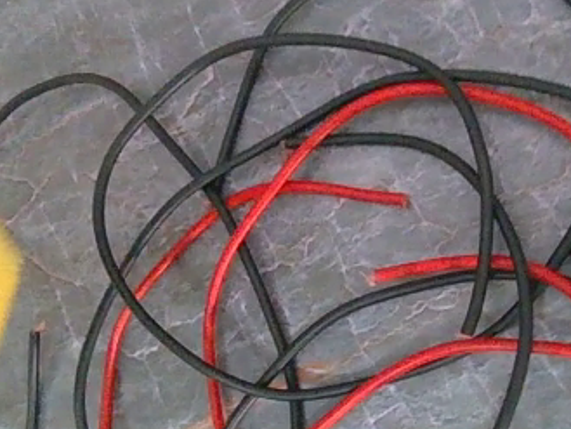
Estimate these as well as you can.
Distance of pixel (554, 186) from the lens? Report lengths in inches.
6.4 inches.
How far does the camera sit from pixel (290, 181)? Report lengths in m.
0.193 meters.
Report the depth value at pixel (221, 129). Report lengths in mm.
208 millimeters.
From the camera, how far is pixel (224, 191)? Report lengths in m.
0.206 meters.
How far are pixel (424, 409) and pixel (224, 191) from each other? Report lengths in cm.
8.6 centimeters.
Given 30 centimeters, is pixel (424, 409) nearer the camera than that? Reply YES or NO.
YES.
